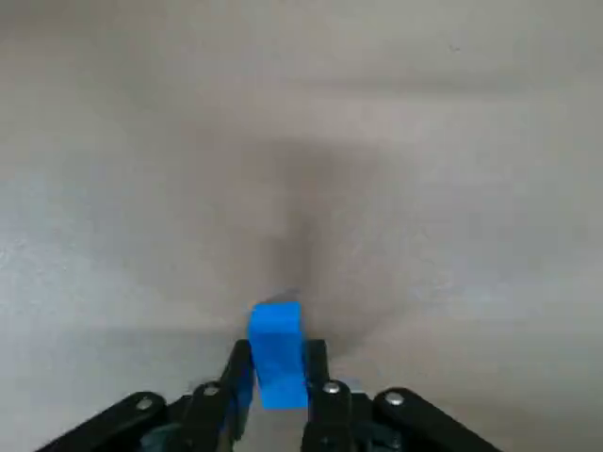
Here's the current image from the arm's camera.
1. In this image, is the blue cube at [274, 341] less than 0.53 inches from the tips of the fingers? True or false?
False
